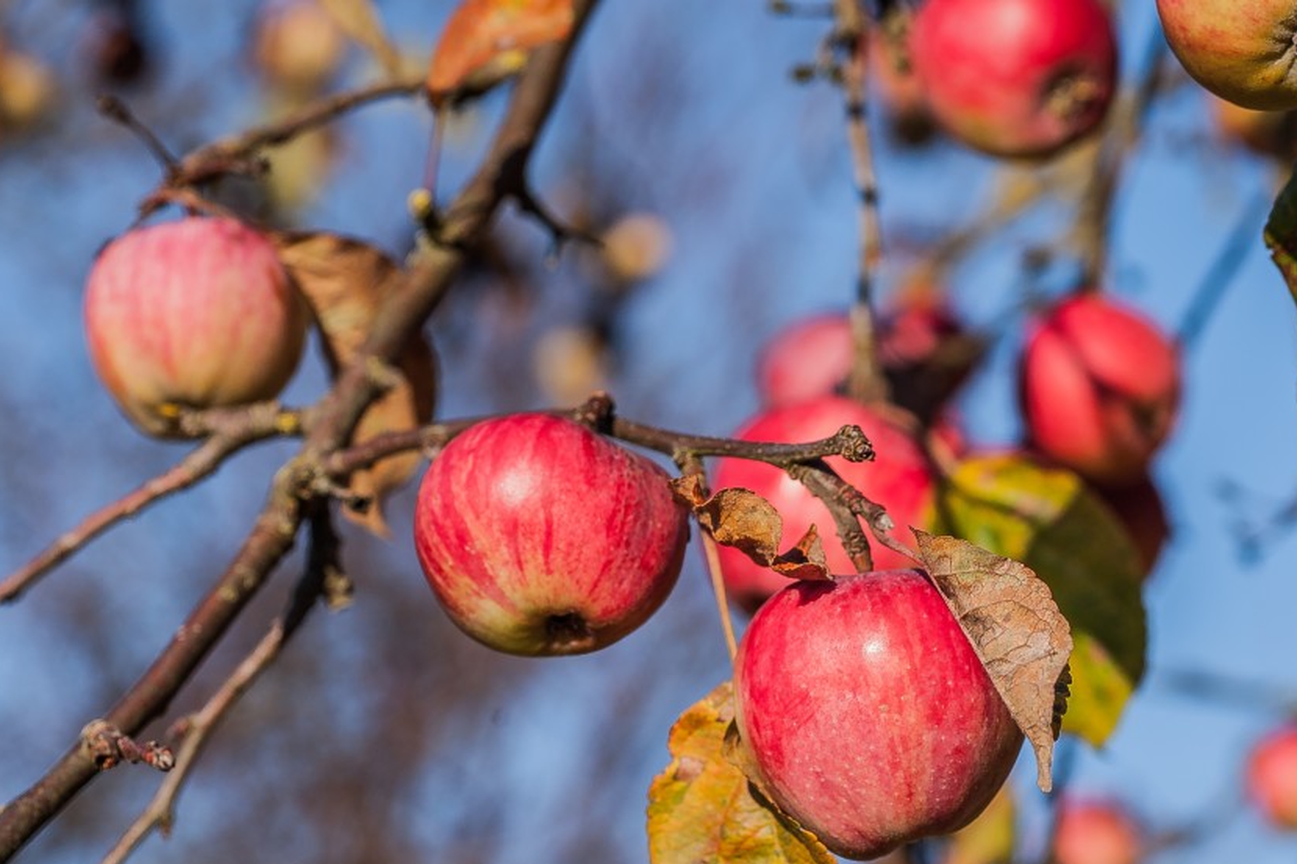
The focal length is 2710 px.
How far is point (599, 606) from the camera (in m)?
0.553
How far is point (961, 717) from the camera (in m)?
0.519
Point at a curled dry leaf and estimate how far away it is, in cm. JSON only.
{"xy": [347, 335], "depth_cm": 70.1}
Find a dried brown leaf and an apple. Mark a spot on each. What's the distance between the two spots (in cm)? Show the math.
Dried brown leaf: pixel (1008, 635), depth ≈ 50.4 cm
Apple: pixel (869, 713), depth ≈ 51.5 cm
Difference in the image plane ≈ 2.9 cm
Depth difference = 51.5 − 50.4 = 1.1 cm
Distance = √(difference in the image plane² + depth difference²) = √(2.9² + 1.1²) = 3.1 cm
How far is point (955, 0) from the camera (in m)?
0.786
